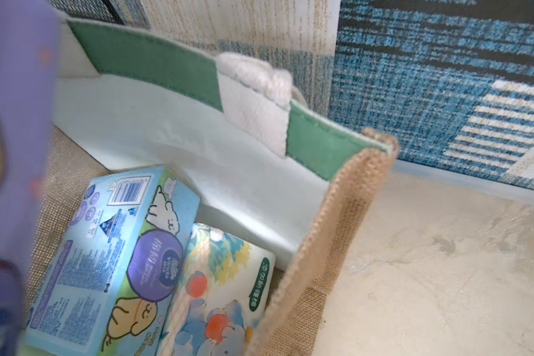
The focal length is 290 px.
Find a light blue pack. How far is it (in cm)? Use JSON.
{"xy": [99, 308], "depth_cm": 20.2}
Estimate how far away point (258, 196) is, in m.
0.187
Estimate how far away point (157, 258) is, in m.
0.223
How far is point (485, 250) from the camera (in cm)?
29.9
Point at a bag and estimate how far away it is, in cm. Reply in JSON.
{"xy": [144, 100], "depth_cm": 16.2}
